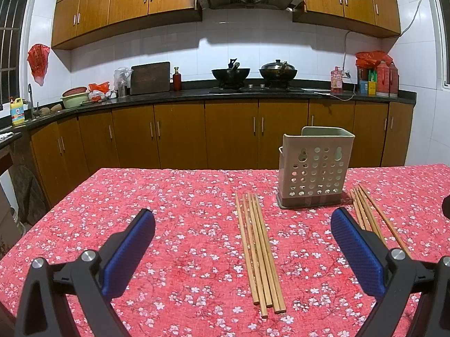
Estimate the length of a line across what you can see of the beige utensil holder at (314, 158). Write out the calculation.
True span: about 15.6 cm
Opposite edges: (313, 206), (317, 126)
Span in pixels = sqrt((317 - 313)^2 + (206 - 126)^2) = 80 px
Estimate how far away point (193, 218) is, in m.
0.36
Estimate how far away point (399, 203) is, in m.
0.37
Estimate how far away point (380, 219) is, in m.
0.33
